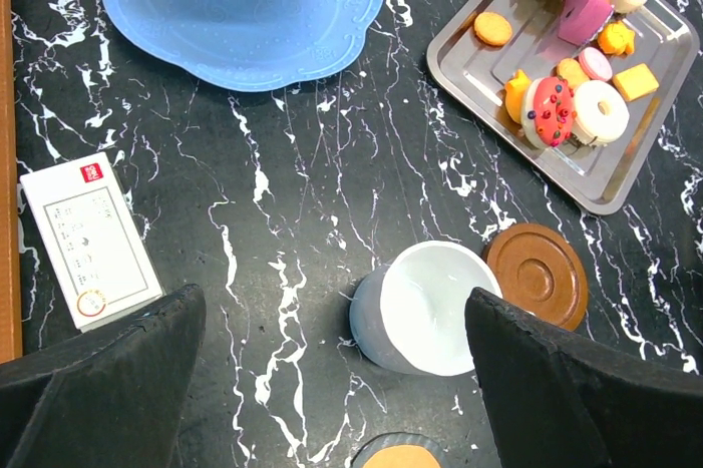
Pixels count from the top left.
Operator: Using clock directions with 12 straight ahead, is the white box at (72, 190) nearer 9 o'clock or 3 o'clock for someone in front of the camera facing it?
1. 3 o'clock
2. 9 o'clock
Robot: 1
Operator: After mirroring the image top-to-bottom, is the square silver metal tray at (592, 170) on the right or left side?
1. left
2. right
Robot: 2
